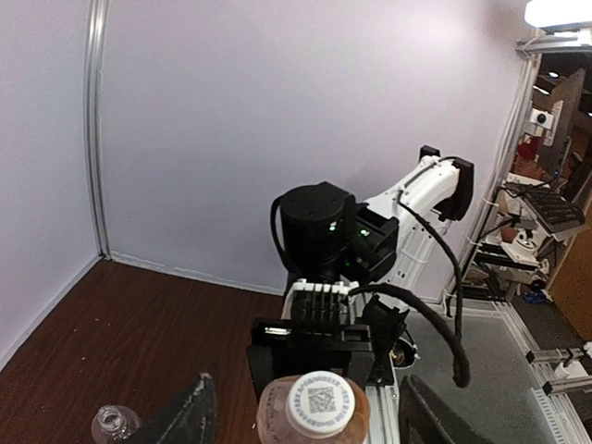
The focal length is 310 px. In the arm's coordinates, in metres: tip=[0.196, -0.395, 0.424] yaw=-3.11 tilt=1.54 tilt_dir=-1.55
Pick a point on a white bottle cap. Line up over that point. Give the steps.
White bottle cap: at (321, 401)
Spot straight below the gripper: below the image
Error right in the image ~ 0.011 m
Error up in the image ~ 0.016 m
Image right, in the arm's axes = (cos(yaw), sin(yaw)) = (cos(-3.11), sin(-3.11)) = (-1.000, -0.032)
Image up, in the arm's axes = (-sin(yaw), cos(yaw)) = (0.032, -1.000)
Move = error right * image right + error up * image up = 0.011 * (-1.000, -0.032) + 0.016 * (0.032, -1.000) = (-0.010, -0.016) m
Target = tip + move = (0.196, -0.395) + (-0.010, -0.016) = (0.186, -0.411) m
Distance to move = sqrt((-0.010)**2 + (-0.016)**2) = 0.019 m
Lined up already (within 0.02 m)? 0.019 < 0.02, so yes
